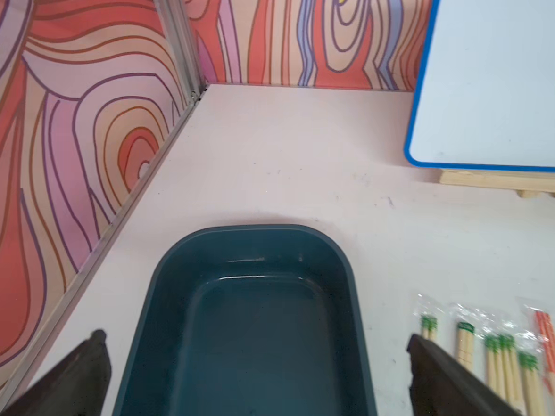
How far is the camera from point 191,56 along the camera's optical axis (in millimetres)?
524

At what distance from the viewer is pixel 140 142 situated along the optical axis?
461mm

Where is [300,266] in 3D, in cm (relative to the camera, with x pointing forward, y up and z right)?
(30.7, -5.0, 2.0)

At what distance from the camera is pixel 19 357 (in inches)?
12.40

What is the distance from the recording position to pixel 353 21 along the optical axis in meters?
0.46

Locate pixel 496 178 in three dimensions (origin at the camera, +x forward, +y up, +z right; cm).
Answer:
(31.9, 2.8, 20.7)

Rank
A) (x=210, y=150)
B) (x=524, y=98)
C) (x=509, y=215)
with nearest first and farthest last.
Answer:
(x=524, y=98) → (x=509, y=215) → (x=210, y=150)

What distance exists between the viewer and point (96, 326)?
12.06 inches

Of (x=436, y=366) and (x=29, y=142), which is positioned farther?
(x=29, y=142)

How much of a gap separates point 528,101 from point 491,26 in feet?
0.25

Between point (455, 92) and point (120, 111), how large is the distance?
1.308ft

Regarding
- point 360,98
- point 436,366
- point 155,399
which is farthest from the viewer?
point 360,98

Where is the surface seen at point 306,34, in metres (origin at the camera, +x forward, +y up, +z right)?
(0.482, 0.257, 0.045)

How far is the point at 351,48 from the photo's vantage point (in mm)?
486

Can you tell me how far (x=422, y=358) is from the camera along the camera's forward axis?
0.10 m

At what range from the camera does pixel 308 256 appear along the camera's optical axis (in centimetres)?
29.4

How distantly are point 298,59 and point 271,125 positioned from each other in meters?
0.13

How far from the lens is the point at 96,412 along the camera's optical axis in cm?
9.1

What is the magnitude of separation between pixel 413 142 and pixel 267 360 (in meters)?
0.24

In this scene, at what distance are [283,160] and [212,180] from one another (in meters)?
0.10

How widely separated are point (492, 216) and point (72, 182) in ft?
1.52

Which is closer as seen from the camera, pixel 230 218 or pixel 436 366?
pixel 436 366

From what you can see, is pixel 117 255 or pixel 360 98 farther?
pixel 360 98
